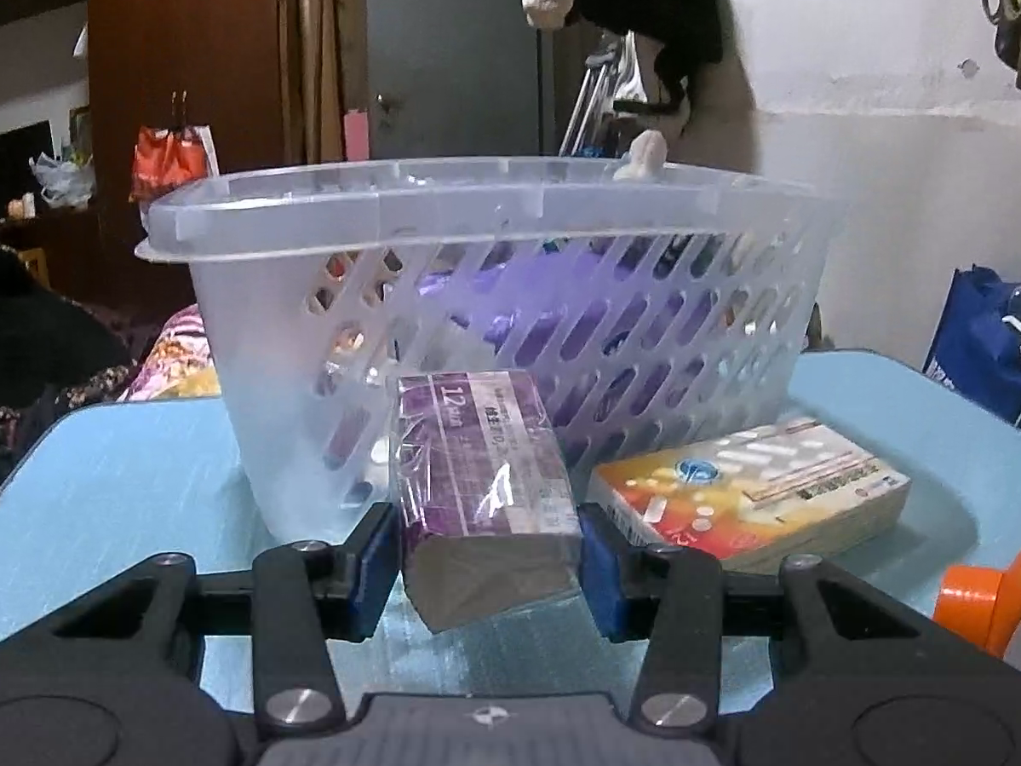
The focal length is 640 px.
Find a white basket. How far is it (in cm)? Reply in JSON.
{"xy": [335, 279], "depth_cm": 17.7}
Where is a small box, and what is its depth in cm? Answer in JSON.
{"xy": [751, 498], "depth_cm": 21.6}
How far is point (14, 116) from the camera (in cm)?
223.4
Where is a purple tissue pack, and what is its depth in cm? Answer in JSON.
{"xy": [482, 486], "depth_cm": 14.2}
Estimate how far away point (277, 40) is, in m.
2.03
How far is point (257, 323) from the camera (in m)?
0.18
